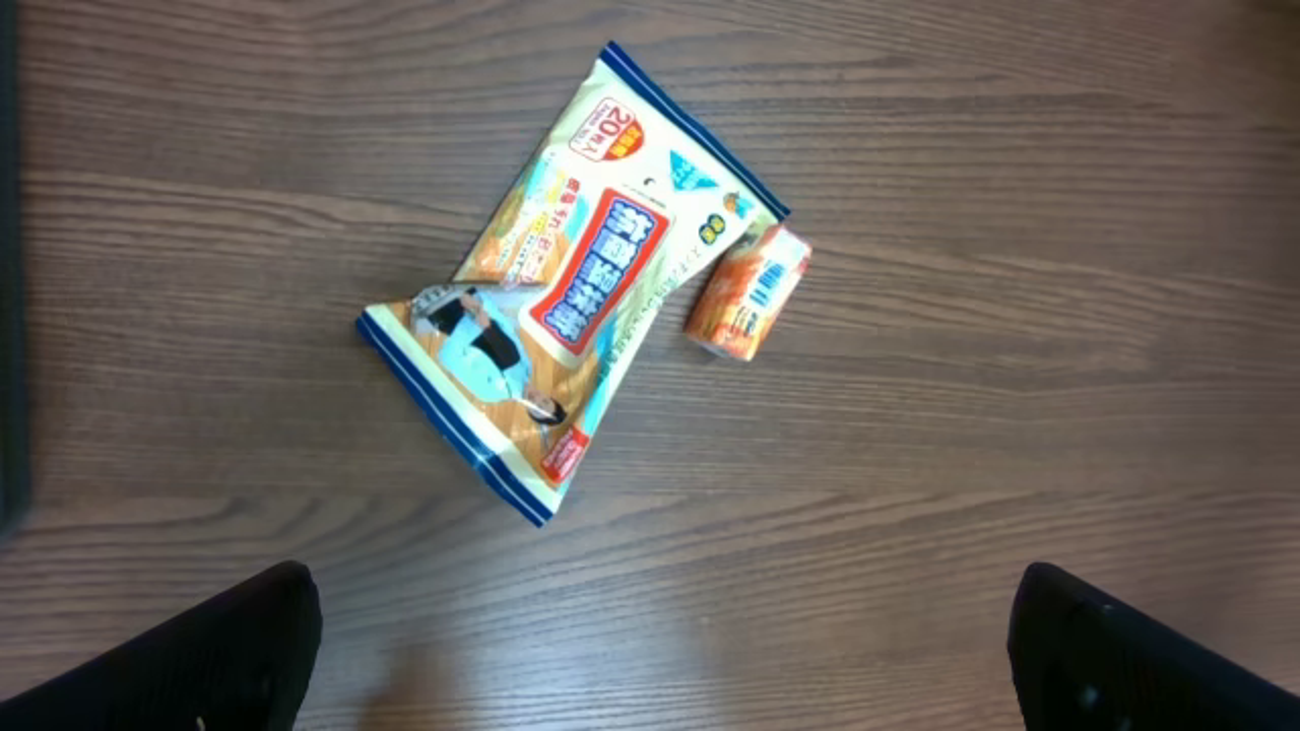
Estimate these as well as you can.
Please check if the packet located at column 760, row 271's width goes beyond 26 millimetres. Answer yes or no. Yes.
